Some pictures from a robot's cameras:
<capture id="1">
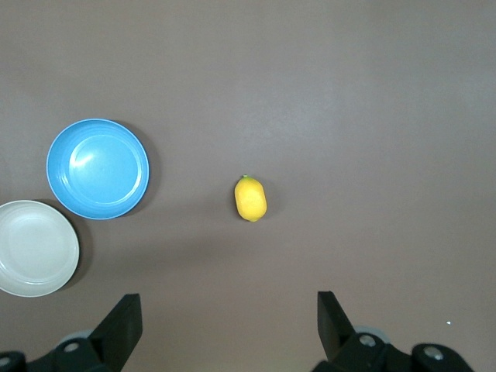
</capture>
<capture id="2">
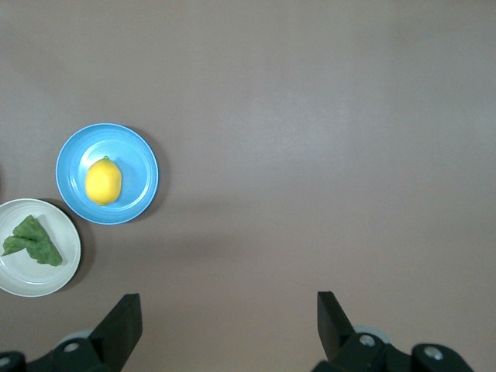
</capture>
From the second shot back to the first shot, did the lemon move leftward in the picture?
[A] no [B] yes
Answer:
[A]
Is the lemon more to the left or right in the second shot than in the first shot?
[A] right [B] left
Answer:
[B]
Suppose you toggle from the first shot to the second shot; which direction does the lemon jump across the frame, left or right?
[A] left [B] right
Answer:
[A]
